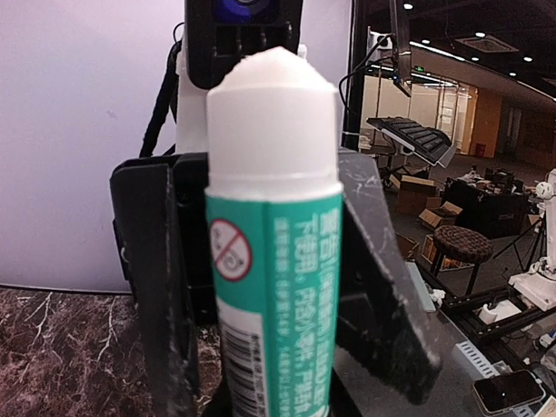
1. How far away does point column 493, row 242 sit from the point where this was shot?
[a] 4.8 meters
[b] 2.9 meters
b
2. camera to point column 406, row 196 distance pls
[a] 6.4 meters
[b] 12.1 meters
[c] 1.8 meters
[d] 3.4 meters
d
3. Distance of point column 498, row 209 from the lens?
[a] 12.0 meters
[b] 5.8 meters
[c] 1.4 meters
[d] 2.8 meters
d
4. Determine whether point column 385, row 339 is positioned farther from the camera than point column 441, row 332.
[a] No
[b] Yes
a
